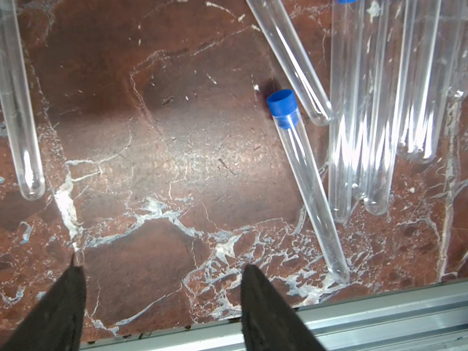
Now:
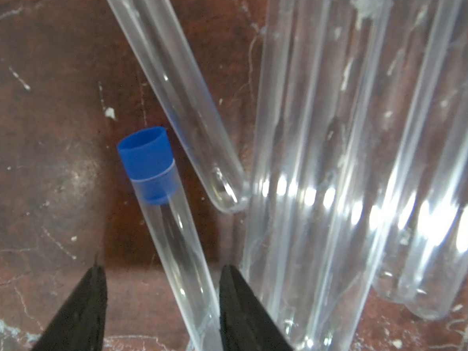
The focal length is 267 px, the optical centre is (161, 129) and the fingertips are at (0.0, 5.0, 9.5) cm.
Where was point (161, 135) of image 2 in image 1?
[291, 93]
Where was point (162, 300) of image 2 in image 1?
[284, 191]
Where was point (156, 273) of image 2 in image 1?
[281, 175]
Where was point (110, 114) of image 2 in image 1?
[256, 88]
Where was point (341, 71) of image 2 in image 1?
[366, 43]
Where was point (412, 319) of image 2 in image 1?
[417, 173]
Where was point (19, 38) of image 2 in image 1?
[212, 58]
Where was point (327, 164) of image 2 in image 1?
[364, 92]
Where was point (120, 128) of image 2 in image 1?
[262, 94]
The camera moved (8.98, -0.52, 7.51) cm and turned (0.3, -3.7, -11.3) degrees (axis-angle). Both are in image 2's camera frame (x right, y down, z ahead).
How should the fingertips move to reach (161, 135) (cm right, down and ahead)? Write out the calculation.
Match in image 1: (291, 93)
Lens distortion: small
With the camera's turn undone = (291, 93) rotated by (-0.3, 3.7, 11.3) degrees = (318, 122)
Disparity in x = 318 - 161 = 157 px
Pixels from centre = 318 - 161 = 157 px
Depth = (focal length · move right - pixels from centre · move ahead) / disparity = (267 · 8.98 - 157 · 7.51) / 157 = (2397.66 - 1179.07) / 157 = 1218.59 / 157 = 7.8 cm
Right of the camera = (x - centre x) · depth / focal length = (161 - 161) · 7.8 / 267 = 0.0 cm
Down from the camera = (y - centre y) · depth / focal length = (135 - 129) · 7.8 / 267 = 0.2 cm
Offset = (right, down, depth) - fingertips = (0.0, 0.2, 7.8) - (0.0, 5.0, 9.5) = (0.0, -4.8, -1.7) cm
Between the fingers? no
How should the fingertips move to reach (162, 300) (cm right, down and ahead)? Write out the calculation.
Match in image 1: (284, 191)
Lens distortion: small
With the camera's turn undone = (284, 191) rotated by (-0.3, 3.7, 11.3) degrees = (290, 220)
Disparity in x = 290 - 162 = 128 px
Pixels from centre = 290 - 161 = 129 px
Depth = (focal length · move right - pixels from centre · move ahead) / disparity = (267 · 8.98 - 129 · 7.51) / 128 = (2397.66 - 968.79) / 128 = 1428.87 / 128 = 11.2 cm
Right of the camera ≈ 0.0 cm
Down from the camera ≈ 6.7 cm
Offset = (right, down, depth) - fingertips = (0.0, 6.7, 11.2) - (0.0, 5.0, 9.5) = (0.0, 1.7, 1.7) cm
Between the fingers? no
